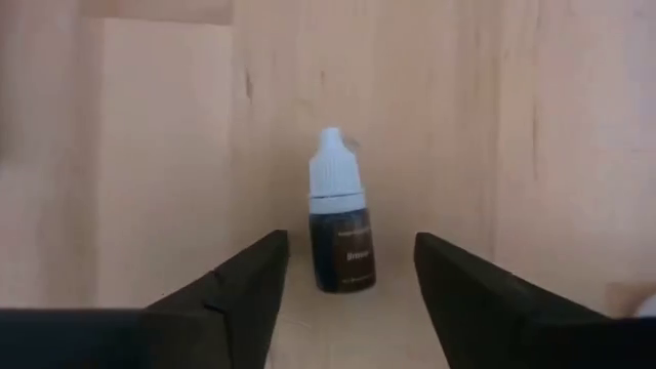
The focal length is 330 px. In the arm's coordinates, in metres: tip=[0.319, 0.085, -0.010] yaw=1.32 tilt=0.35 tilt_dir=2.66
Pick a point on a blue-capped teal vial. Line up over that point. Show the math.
Blue-capped teal vial: pixel (340, 227)
Where the gripper would land: (357, 243)
Offset right in the picture ~ -0.007 m
Offset up in the picture ~ 0.007 m
Picture right, in the arm's axes = (cos(yaw), sin(yaw)) = (cos(1.32), sin(1.32)) = (0.248, 0.969)
Picture up, in the arm's axes = (-sin(yaw), cos(yaw)) = (-0.969, 0.248)
Move = offset right * picture right + offset up * picture up = -0.007 * (0.248, 0.969) + 0.007 * (-0.969, 0.248) = (-0.009, -0.005) m
Goal = tip + move = (0.319, 0.085) + (-0.009, -0.005) = (0.310, 0.080) m
Length of the move = sqrt((-0.009)**2 + (-0.005)**2) = 0.010 m
Already lined up (within 0.02 m)? 0.010 < 0.02, so yes
